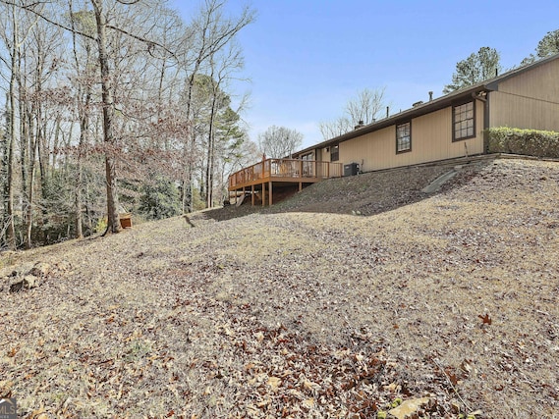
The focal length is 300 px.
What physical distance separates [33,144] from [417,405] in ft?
61.9

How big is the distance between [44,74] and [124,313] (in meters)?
14.2

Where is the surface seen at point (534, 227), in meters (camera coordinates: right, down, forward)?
(5.00, 0.35, 6.14)

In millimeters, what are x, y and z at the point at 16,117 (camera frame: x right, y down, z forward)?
(-12351, -4328, 13736)

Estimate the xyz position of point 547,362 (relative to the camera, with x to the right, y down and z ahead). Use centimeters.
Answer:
(239, 137, 280)

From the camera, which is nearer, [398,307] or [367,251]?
[398,307]

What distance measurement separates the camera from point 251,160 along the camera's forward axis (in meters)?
32.2

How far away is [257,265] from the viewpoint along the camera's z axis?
19.1 feet

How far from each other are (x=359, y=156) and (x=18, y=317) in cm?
1453

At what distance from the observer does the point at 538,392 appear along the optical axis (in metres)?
2.51

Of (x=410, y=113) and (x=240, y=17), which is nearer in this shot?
(x=410, y=113)

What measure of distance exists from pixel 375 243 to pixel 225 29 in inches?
789

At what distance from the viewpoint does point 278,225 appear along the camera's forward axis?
8.70 metres

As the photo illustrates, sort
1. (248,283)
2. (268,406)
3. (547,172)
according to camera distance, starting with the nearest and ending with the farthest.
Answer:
(268,406), (248,283), (547,172)

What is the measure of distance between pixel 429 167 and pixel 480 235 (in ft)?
21.0

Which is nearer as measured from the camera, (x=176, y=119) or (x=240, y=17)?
(x=176, y=119)

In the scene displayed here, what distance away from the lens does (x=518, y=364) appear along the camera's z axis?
281cm

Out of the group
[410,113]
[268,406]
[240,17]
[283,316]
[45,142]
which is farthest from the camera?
[240,17]

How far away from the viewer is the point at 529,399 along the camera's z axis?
2.44m

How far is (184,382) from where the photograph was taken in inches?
117

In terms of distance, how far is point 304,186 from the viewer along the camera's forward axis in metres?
15.9

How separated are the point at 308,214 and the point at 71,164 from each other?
10512mm

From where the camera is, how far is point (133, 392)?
2.82m
